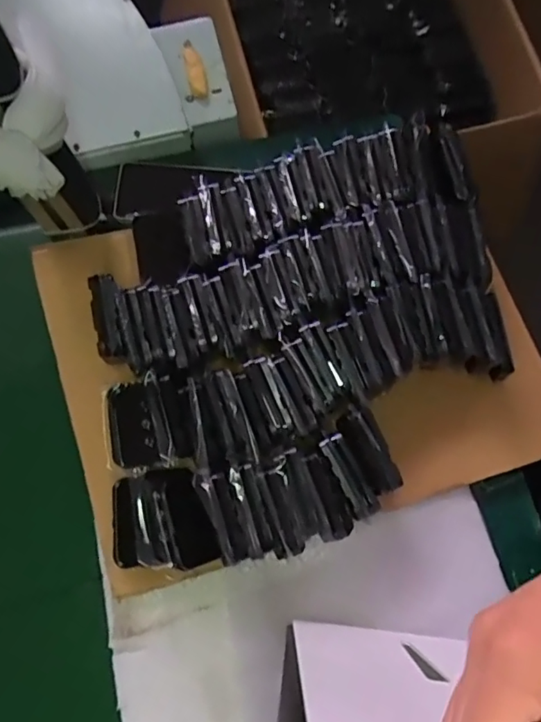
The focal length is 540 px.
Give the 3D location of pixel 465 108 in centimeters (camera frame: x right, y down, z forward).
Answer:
(30.9, -40.1, 85.4)

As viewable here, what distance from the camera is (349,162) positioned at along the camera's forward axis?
57.7 centimetres

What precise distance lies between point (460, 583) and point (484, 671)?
0.336m

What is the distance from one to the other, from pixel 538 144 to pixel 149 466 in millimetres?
981

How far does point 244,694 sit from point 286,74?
859 mm

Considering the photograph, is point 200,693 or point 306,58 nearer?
point 200,693

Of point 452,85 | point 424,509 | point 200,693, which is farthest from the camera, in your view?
point 452,85

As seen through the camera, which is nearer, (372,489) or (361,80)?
(372,489)

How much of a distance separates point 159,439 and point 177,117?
15.75 inches

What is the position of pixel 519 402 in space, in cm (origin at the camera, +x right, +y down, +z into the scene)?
(26.4, 4.4, 57.0)

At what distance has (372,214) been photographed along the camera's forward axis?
55.7 centimetres

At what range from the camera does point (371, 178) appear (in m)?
0.569

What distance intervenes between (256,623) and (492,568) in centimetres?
23.9

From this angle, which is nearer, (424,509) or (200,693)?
(200,693)

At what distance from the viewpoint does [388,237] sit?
1.804 ft

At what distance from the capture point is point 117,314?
1.721ft

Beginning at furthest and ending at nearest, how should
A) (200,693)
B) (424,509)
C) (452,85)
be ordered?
(452,85) → (424,509) → (200,693)

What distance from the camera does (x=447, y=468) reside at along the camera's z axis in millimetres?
560

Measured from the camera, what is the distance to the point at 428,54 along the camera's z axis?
878 mm

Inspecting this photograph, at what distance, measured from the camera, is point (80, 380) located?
1.836ft

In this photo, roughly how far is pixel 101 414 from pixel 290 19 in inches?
29.19

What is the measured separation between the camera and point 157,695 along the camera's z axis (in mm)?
499

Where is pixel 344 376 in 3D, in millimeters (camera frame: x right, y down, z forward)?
(72, 15, 522)
